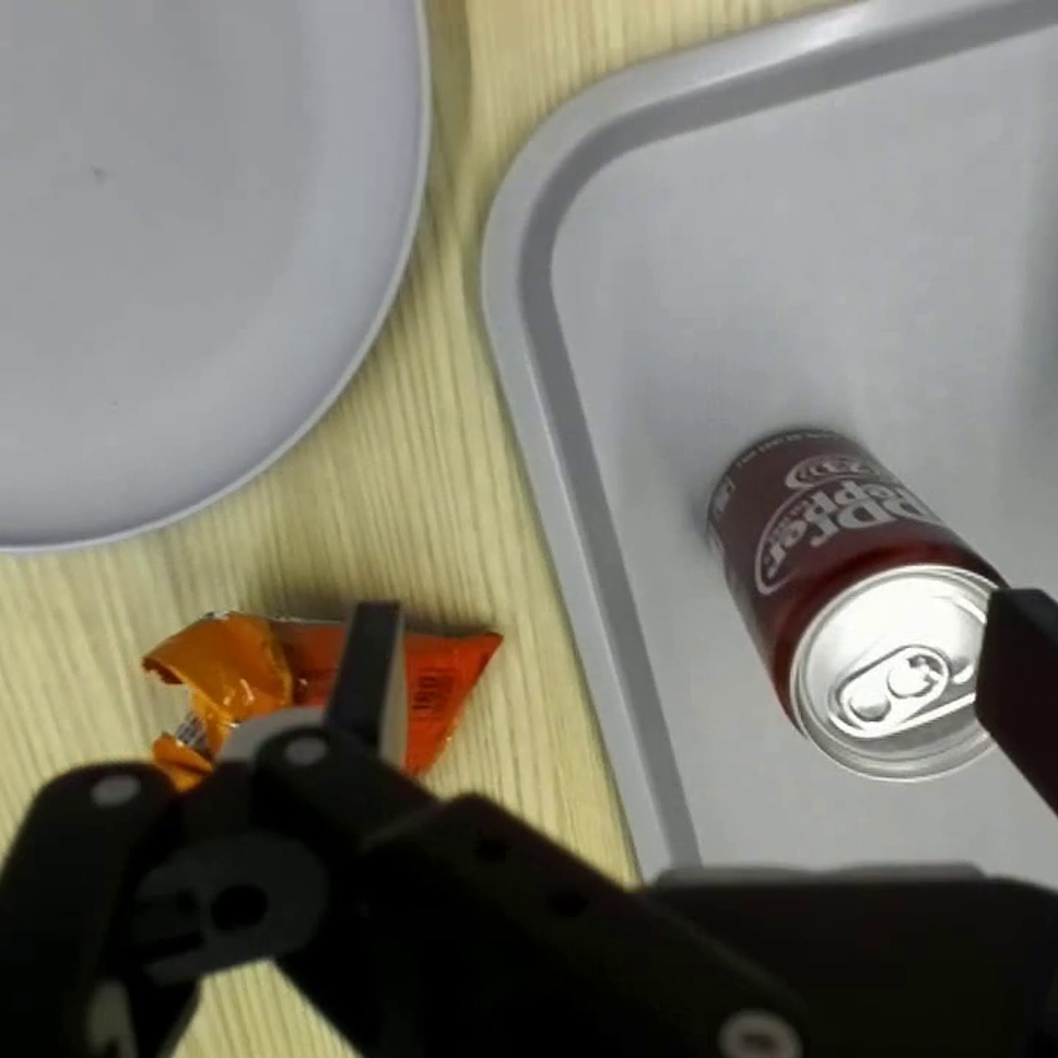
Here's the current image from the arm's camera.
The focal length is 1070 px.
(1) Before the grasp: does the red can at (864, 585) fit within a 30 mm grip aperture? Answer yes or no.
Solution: No.
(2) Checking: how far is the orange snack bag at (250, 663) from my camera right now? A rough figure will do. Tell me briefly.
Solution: About 304 mm from the camera.
